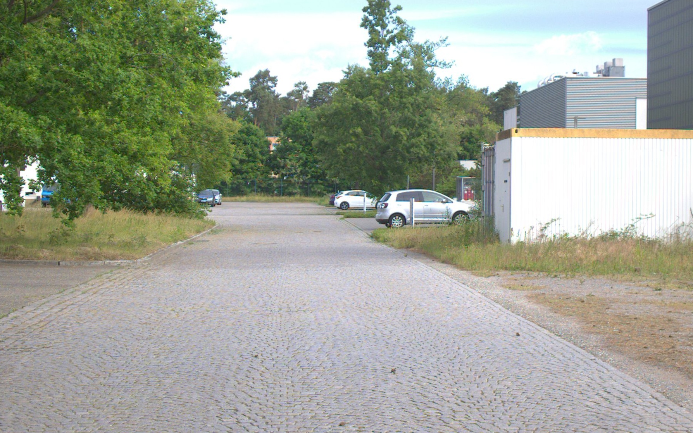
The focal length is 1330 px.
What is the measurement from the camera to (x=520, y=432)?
8513 mm

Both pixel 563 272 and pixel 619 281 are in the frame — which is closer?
pixel 619 281

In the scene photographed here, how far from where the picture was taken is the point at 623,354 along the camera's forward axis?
487 inches

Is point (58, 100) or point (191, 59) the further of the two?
point (191, 59)

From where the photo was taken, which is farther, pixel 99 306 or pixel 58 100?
pixel 58 100

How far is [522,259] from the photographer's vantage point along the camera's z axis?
25.9 m

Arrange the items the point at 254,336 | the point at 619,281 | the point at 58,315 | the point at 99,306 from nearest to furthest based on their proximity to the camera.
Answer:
the point at 254,336 < the point at 58,315 < the point at 99,306 < the point at 619,281

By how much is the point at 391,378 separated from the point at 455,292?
8.97 metres

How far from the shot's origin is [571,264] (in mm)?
24587

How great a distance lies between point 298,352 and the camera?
12418 millimetres

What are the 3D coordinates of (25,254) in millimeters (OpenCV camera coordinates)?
(-6661, 774, 27556)

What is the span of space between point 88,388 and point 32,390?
0.44 m

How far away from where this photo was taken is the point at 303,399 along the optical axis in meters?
9.74

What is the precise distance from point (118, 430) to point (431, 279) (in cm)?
1445

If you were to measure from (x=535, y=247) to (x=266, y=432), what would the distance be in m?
18.4

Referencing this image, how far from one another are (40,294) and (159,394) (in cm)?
961

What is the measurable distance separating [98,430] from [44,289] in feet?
38.3

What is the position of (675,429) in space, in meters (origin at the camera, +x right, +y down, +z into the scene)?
(2.13, 1.37, 8.60)

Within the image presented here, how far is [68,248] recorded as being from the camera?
93.4 ft

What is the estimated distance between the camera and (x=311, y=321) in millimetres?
15193

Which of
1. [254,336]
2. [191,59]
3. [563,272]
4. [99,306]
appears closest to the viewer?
[254,336]

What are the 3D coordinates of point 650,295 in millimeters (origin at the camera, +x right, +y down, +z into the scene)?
(4387, 1127, 19147)

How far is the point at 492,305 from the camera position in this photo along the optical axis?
57.6 ft
